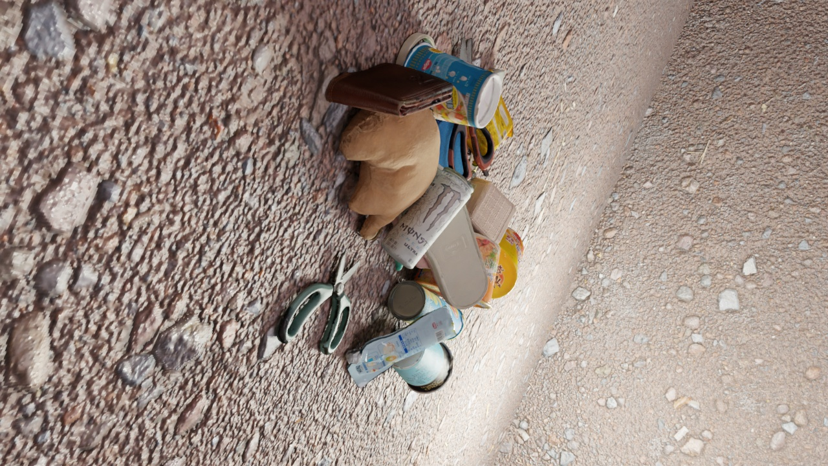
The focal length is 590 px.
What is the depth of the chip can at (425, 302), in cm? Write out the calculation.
Edge pixels: (388, 295), (463, 319)
Physical size across the view ≈ 14.2 cm
Size in the image = √((463 - 388)² + (319 - 295)²) = 79 px
Distance = focal length × physical size / size in the image = 590 × 14.2 / 79 = 106.1 cm
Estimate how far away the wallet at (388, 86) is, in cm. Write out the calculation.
Edge pixels: (332, 78), (448, 100)
Physical size across the view ≈ 13.5 cm
Size in the image = √((448 - 332)² + (100 - 78)²) = 118 px
Distance = focal length × physical size / size in the image = 590 × 13.5 / 118 = 67.5 cm
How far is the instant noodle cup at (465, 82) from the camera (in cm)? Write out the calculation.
Edge pixels: (397, 59), (496, 110)
Physical size across the view ≈ 14.4 cm
Size in the image = √((496 - 397)² + (110 - 59)²) = 111 px
Distance = focal length × physical size / size in the image = 590 × 14.4 / 111 = 76.5 cm
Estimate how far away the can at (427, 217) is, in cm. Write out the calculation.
Edge pixels: (461, 176), (395, 260)
Physical size across the view ≈ 15.2 cm
Size in the image = √((461 - 395)² + (260 - 176)²) = 107 px
Distance = focal length × physical size / size in the image = 590 × 15.2 / 107 = 83.8 cm
